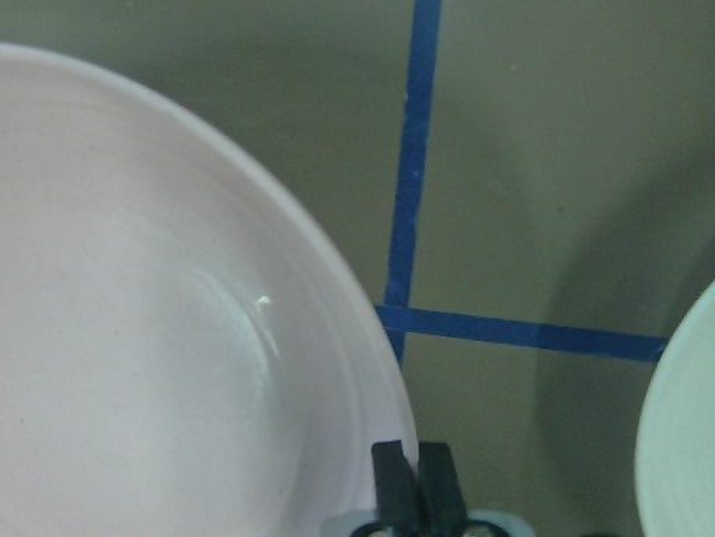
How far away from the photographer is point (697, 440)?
23.4cm

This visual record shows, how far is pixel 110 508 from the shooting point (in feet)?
0.665

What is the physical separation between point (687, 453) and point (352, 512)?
13.0 cm

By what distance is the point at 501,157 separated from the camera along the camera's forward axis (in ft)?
0.778

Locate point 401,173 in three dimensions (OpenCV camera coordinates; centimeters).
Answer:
(1.7, -3.6, 24.4)

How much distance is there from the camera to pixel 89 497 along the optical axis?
203 mm

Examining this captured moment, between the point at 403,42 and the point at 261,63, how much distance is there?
54mm

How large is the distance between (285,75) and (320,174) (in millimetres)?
40

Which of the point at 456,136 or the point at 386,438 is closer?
the point at 386,438

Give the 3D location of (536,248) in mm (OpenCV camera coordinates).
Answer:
(67, -7, 242)

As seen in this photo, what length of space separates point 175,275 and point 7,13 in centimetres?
15.9

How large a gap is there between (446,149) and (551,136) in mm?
38

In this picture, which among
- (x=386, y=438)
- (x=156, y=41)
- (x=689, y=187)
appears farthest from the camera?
(x=156, y=41)

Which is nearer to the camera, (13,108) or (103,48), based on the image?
(13,108)

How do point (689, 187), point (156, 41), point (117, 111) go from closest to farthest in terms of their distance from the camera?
point (117, 111)
point (689, 187)
point (156, 41)

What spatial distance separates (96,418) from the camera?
196mm

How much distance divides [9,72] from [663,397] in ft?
0.721

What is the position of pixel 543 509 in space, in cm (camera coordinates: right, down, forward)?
(7.4, 9.7, 26.3)

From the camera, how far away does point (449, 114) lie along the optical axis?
0.777 feet

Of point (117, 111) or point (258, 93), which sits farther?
point (258, 93)

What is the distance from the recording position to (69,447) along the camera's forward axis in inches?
7.84

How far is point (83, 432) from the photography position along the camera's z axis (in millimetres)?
197

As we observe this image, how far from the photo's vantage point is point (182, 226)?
17.1 cm
